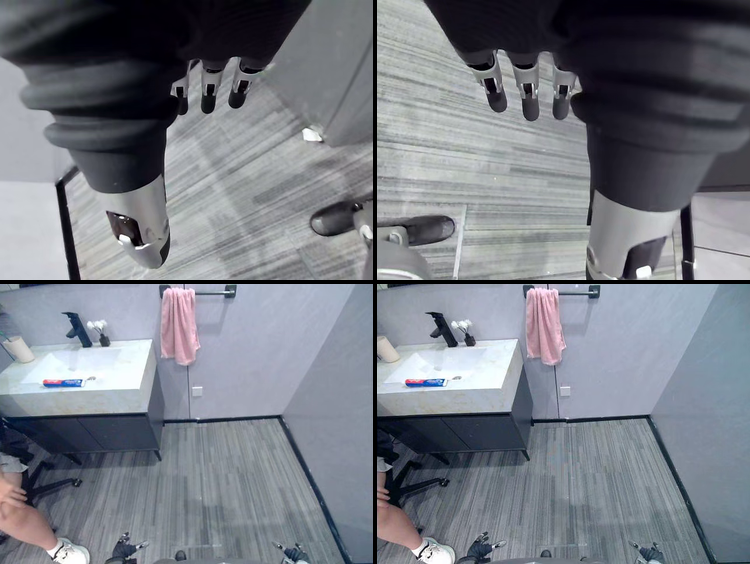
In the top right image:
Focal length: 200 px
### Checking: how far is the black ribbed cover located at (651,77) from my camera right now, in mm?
51

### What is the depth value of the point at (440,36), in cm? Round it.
63

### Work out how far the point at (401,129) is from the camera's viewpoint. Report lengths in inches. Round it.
21

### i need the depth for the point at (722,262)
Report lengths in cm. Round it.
85

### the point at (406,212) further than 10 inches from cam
yes

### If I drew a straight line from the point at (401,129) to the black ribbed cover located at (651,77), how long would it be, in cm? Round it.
67

